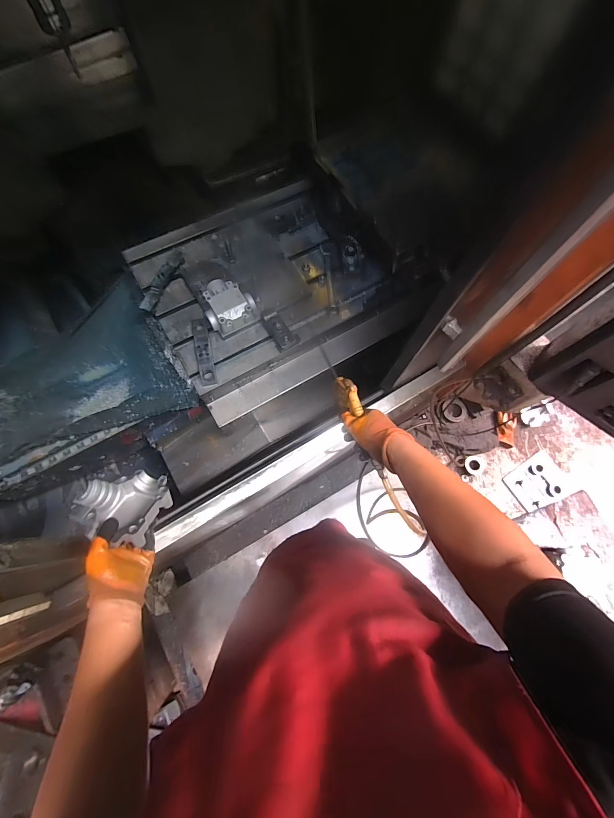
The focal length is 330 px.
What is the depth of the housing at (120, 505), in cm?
59.3
